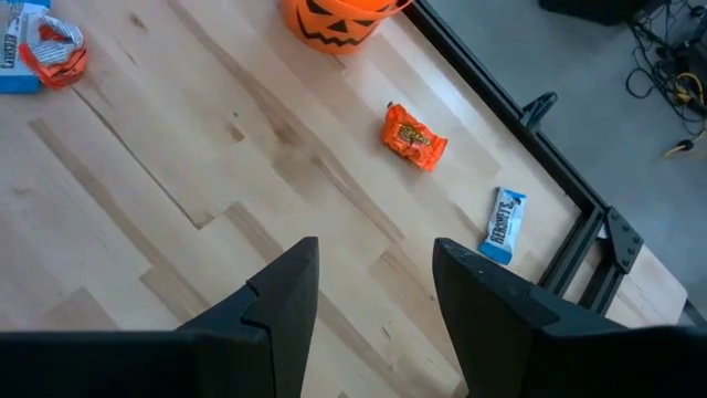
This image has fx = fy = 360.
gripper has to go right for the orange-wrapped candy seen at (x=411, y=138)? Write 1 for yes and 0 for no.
1
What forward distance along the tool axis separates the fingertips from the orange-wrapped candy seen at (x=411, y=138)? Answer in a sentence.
The remaining forward travel before the fingers are even with the orange-wrapped candy seen at (x=411, y=138) is 28.7 cm.
